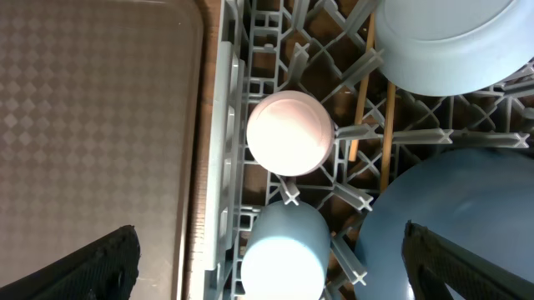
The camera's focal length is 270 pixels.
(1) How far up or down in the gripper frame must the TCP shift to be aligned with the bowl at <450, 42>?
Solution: up: 6.2 cm
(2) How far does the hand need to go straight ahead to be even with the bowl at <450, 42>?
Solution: 11.7 cm
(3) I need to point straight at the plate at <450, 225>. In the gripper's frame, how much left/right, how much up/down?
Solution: right: 12.6 cm / down: 5.2 cm
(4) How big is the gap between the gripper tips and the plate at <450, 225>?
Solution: 15.5 cm
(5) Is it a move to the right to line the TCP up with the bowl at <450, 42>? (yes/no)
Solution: yes
